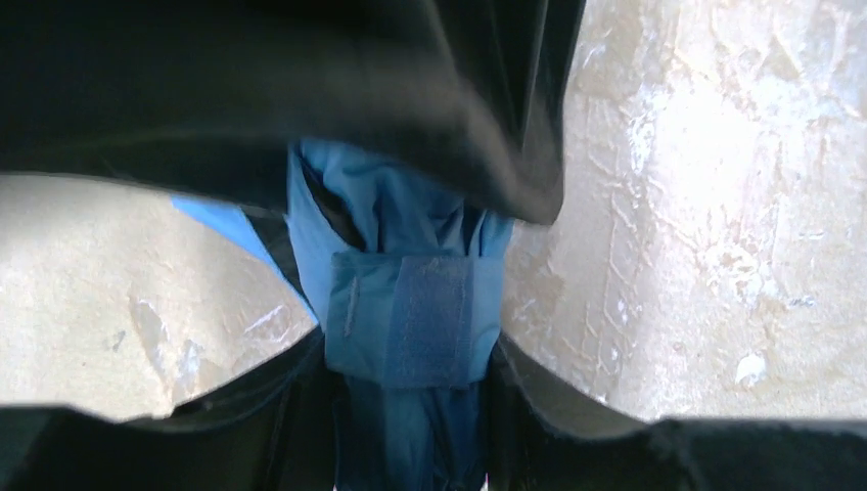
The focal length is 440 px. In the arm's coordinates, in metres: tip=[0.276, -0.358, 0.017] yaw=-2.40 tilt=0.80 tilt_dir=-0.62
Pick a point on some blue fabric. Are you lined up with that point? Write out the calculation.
Blue fabric: pixel (405, 296)
Where the gripper would land, going straight down: (416, 321)
Offset right in the picture ≈ 0.011 m, after correcting for the viewing angle (in raw pixels, the point is left of the landing spot)
Offset up in the picture ≈ 0.017 m
Picture right, in the arm's axes = (cos(yaw), sin(yaw)) = (cos(-2.40), sin(-2.40)) = (-0.737, -0.675)
Picture up, in the arm's axes = (-sin(yaw), cos(yaw)) = (0.675, -0.737)
Move = offset right · picture right + offset up · picture up = 0.011 · (-0.737, -0.675) + 0.017 · (0.675, -0.737) = (0.003, -0.020) m
Goal = tip + move = (0.276, -0.358) + (0.003, -0.020) = (0.279, -0.378) m
Distance to move = √(0.003² + (-0.020)²) = 0.02022 m
Lined up (within 0.02 m)? 0.02022 ≥ 0.02, so no
